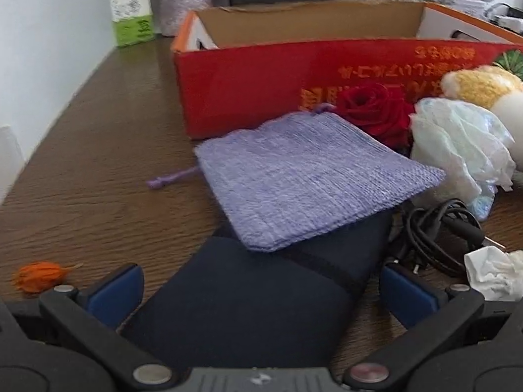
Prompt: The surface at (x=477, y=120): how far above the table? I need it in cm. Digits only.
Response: 5.7

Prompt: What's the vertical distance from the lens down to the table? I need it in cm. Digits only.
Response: 13.6

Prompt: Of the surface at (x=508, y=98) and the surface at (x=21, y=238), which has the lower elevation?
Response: surface at (x=21, y=238)

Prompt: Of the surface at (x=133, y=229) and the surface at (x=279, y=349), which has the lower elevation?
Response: surface at (x=133, y=229)

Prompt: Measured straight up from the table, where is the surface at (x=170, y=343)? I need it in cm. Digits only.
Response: 2.8

